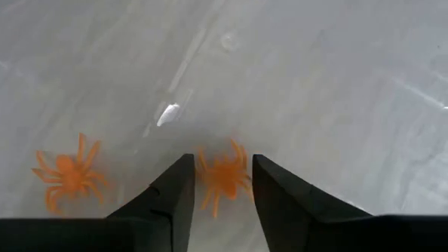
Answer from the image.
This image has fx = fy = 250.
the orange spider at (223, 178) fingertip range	6 millimetres
